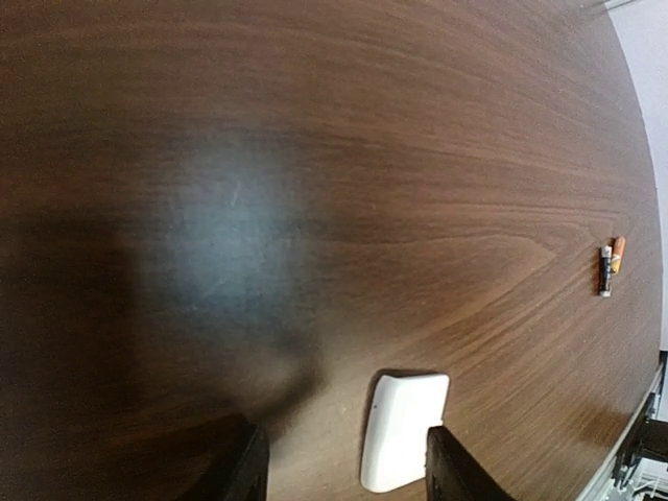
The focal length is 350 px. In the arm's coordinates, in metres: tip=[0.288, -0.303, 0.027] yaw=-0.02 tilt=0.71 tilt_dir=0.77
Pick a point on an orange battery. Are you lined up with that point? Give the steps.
Orange battery: at (620, 242)
Going straight down, the gripper lands at: (313, 418)
Error right in the picture ≈ 0.304 m
Error up in the picture ≈ 0.079 m
Picture right, in the arm's axes = (cos(yaw), sin(yaw)) = (cos(-0.02), sin(-0.02)) = (1.000, -0.020)
Picture up, in the arm's axes = (-sin(yaw), cos(yaw)) = (0.020, 1.000)
Move = error right · picture right + error up · picture up = 0.304 · (1.000, -0.020) + 0.079 · (0.020, 1.000) = (0.306, 0.073) m
Goal = tip + move = (0.288, -0.303) + (0.306, 0.073) = (0.594, -0.230) m
Distance to move = √(0.306² + 0.073²) = 0.315 m
Lined up (within 0.02 m)? 0.315 ≥ 0.02, so no
